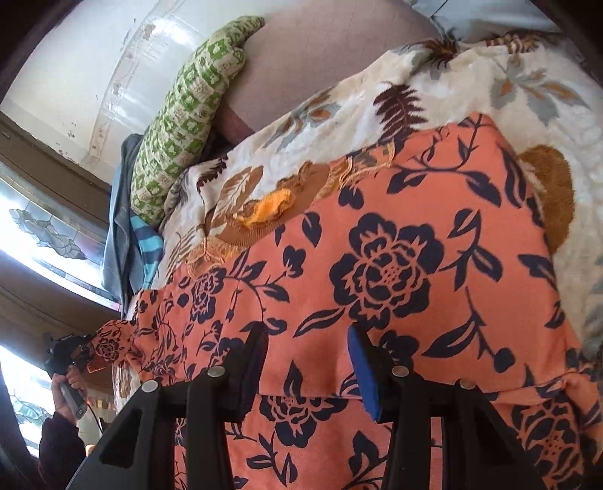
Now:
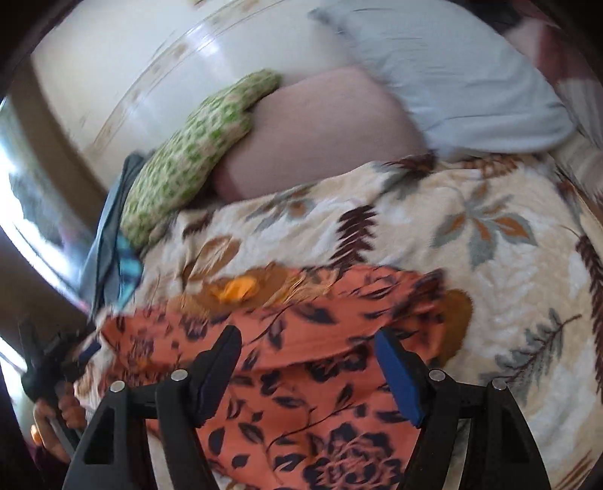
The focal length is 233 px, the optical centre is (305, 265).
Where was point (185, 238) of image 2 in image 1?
[200, 189]
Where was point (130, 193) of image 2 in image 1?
[134, 171]
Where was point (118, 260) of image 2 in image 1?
[137, 241]
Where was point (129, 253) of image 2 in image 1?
[146, 230]
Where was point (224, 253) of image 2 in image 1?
[247, 183]
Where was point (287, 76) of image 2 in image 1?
[270, 15]
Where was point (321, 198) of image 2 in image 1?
[345, 98]
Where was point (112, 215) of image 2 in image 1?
[120, 199]
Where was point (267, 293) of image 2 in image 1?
[309, 195]
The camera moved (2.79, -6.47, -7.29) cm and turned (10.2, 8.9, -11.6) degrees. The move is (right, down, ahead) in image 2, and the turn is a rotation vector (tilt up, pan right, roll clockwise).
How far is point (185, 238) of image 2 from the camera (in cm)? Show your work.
Match in image 1: (200, 189)
Lens distortion: too large to triangulate
Depth by eye ≈ 47.7 cm
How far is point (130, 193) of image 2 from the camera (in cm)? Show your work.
Match in image 1: (134, 171)
Lens distortion: too large to triangulate
Depth by eye ≈ 52.9 cm
